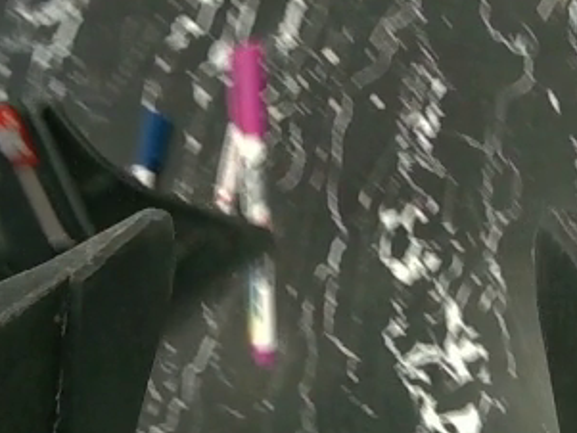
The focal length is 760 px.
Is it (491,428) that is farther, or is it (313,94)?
(313,94)

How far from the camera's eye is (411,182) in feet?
1.335

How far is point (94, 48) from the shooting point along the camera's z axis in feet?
1.817

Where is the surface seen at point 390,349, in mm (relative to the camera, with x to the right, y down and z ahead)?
(51, 66, 382)

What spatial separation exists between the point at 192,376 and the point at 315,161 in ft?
0.442

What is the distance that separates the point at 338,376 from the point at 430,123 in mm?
144

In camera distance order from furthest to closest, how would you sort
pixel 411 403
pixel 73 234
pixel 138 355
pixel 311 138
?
pixel 311 138 > pixel 411 403 > pixel 73 234 > pixel 138 355

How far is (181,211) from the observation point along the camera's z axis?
0.973ft

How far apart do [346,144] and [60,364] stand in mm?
342

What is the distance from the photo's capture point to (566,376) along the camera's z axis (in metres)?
0.124

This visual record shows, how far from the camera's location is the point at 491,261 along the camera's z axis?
0.373m

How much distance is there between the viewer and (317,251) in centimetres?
41.9

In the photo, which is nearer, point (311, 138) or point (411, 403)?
point (411, 403)

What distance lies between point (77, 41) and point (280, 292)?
0.268 m

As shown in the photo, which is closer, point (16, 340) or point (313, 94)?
point (16, 340)

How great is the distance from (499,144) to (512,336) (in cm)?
10.1

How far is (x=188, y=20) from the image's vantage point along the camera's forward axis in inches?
20.60

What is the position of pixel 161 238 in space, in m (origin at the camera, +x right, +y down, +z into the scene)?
(-0.023, 0.004, 0.146)

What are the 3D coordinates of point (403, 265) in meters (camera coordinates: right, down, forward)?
(0.060, 0.025, 0.393)

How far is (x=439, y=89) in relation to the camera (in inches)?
16.45

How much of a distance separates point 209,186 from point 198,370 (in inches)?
4.25

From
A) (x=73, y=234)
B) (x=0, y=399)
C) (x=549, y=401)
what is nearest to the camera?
(x=0, y=399)

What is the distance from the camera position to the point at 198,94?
0.496 metres
